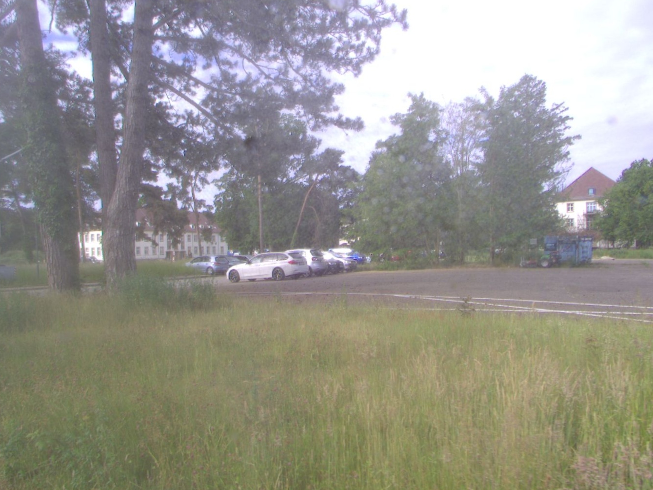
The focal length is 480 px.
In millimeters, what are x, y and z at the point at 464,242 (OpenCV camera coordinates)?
(8378, -142, 29688)

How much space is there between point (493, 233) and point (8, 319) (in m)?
25.9

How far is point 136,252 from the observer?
464 inches

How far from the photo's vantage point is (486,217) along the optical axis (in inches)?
1176

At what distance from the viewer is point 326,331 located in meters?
6.60

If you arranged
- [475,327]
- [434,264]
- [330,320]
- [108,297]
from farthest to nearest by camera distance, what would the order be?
[434,264]
[108,297]
[330,320]
[475,327]

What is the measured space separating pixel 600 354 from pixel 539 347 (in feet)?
2.61

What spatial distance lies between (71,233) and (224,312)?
6.00 meters

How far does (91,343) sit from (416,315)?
14.1 feet

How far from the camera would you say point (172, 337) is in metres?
6.63

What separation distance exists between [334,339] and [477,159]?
27954 mm

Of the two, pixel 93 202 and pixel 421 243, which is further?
pixel 93 202

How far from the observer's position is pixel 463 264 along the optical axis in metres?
29.3

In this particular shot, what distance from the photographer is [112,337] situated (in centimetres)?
658

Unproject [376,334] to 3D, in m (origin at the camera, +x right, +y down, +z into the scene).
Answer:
(0.64, 1.11, 6.20)

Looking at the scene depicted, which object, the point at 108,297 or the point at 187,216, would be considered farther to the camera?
the point at 187,216

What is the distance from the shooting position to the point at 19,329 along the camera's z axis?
293 inches

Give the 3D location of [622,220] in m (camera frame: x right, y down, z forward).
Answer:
(46.16, -3.58, 77.14)

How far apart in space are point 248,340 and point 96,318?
11.1ft

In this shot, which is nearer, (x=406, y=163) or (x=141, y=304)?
(x=141, y=304)

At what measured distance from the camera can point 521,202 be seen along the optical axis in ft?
94.5

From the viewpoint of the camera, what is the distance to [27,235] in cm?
6961

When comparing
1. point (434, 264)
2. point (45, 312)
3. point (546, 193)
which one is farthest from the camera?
point (434, 264)
